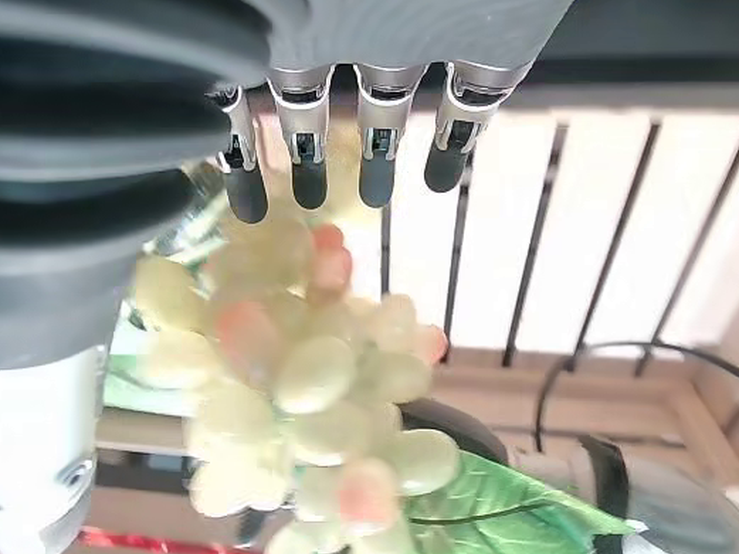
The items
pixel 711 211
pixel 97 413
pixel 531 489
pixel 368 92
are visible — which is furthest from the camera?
pixel 711 211

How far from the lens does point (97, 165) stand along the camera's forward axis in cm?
5.2

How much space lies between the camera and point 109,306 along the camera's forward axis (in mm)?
68

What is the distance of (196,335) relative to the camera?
0.165 metres

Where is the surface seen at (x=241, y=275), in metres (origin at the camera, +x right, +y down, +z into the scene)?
(-0.051, -0.001, 0.174)

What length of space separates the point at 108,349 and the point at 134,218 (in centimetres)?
3.0

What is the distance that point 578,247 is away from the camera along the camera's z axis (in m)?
0.457

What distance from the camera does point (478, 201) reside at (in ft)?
1.430

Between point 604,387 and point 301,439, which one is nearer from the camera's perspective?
point 301,439

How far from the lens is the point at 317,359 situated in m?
0.135

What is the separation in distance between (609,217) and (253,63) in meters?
0.445

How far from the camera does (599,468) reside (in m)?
0.258

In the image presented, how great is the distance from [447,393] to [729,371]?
0.291 metres

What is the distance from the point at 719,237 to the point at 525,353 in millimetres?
215

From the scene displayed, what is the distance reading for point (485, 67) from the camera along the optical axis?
3.85 inches

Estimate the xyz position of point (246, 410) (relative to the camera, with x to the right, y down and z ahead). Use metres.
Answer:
(-0.044, 0.048, 0.154)

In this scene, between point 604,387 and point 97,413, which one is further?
point 604,387
